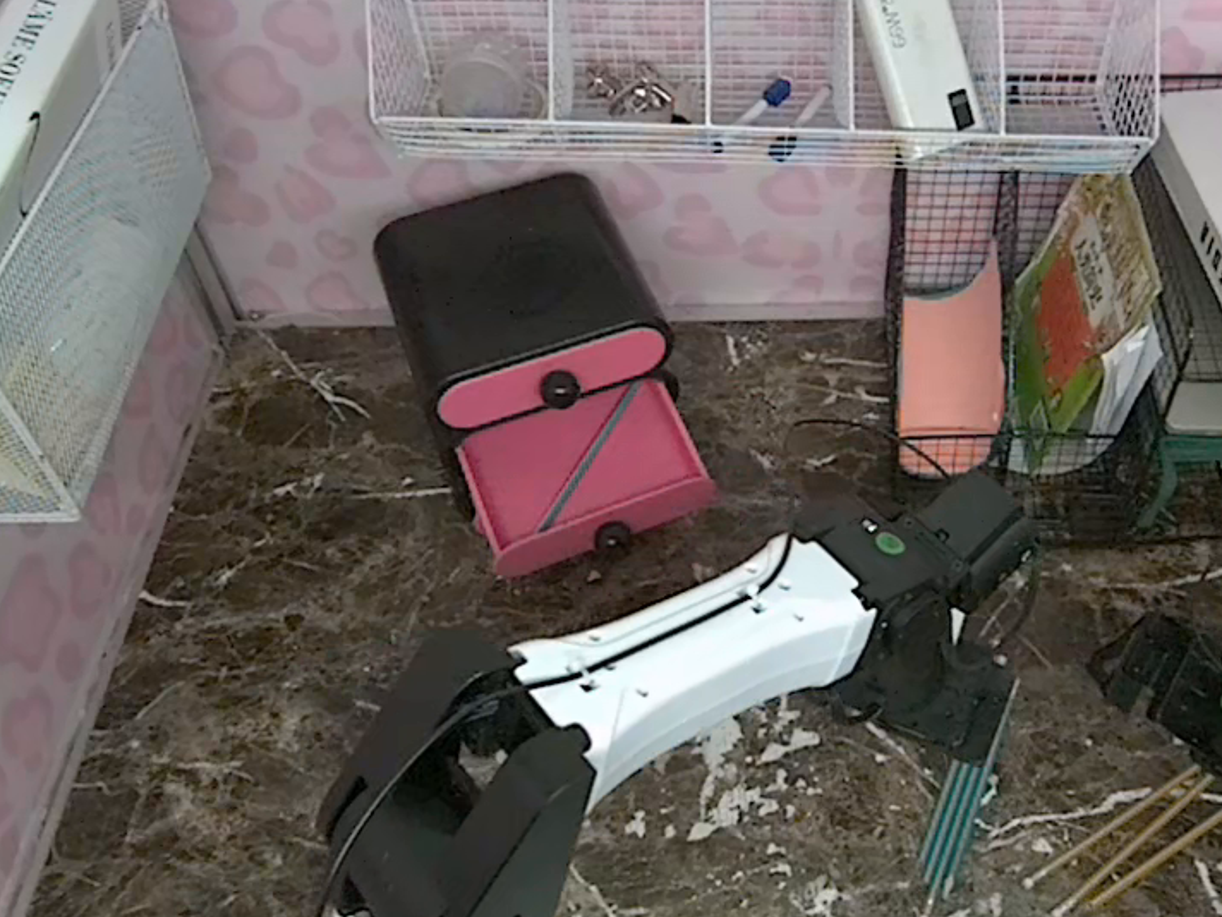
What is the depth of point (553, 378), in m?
0.97
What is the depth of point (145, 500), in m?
1.14
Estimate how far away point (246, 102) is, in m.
1.10
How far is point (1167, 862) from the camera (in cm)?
89.0
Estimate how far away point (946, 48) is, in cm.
94.1
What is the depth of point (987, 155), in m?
0.94
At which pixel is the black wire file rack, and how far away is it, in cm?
(1040, 344), 111.0 cm
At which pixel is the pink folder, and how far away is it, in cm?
(949, 349), 111.2 cm
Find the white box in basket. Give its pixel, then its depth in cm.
(922, 57), 93.5 cm
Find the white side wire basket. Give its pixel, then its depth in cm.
(12, 416), 73.8 cm
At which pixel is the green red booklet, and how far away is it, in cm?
(1090, 308), 103.4 cm
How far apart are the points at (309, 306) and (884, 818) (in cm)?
75.5
